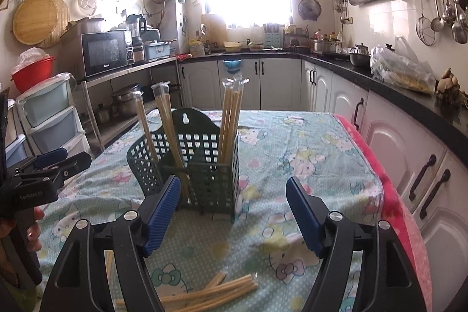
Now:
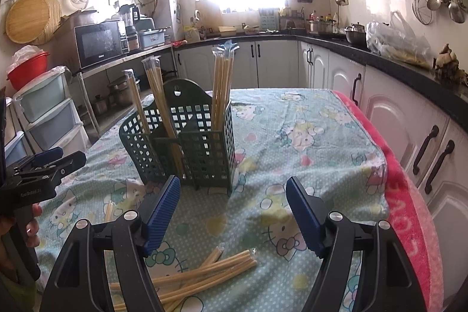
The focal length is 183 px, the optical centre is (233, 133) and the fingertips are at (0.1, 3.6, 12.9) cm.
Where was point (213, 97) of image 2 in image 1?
[221, 128]
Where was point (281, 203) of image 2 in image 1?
[282, 232]
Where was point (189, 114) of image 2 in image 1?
[196, 142]
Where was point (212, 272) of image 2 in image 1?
[216, 294]
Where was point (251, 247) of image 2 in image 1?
[253, 272]
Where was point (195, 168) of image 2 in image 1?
[201, 195]
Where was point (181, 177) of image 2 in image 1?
[187, 202]
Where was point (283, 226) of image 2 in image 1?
[283, 253]
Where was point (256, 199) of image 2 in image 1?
[258, 227]
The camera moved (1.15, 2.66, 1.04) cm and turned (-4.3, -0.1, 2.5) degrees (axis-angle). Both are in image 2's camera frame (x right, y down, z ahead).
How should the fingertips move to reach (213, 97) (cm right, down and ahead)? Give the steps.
In image 1: (221, 128)
Lens distortion: small
Without the rotation = (221, 128) rotated by (4.3, 0.1, -2.5) degrees = (221, 115)
Parallax in y = 115 − 97 = 18 px
Pixels from centre = 115 − 133 = -18 px
Depth = (focal length × move down − pixels from centre × move ahead) / parallax = (183 × 2.66 − (-18) × 1.04) / 18 = (486.78 − (-18.72)) / 18 = 505.5 / 18 = 28.1 cm
Right of the camera = (x − centre x) × depth / focal length = (213 − 233) × 28.1 / 183 = -3.1 cm
Down from the camera = (y − centre y) × depth / focal length = (97 − 133) × 28.1 / 183 = -5.5 cm
From the fingertips = (right, down, depth) − fingertips = (-3.1, -5.5, 28.1) − (0.1, 3.6, 12.9) = (-3.2, -9.1, 15.2) cm
Would closing now pinch that exact spot? no
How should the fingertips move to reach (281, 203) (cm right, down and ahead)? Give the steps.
In image 1: (282, 232)
Lens distortion: too large to triangulate
Depth ≈ 22.4 cm
Right of the camera ≈ 6.4 cm
Down from the camera ≈ 9.3 cm
From the fingertips = (right, down, depth) − fingertips = (6.4, 9.3, 22.4) − (0.1, 3.6, 12.9) = (6.3, 5.7, 9.5) cm
Would closing now pinch that exact spot? no
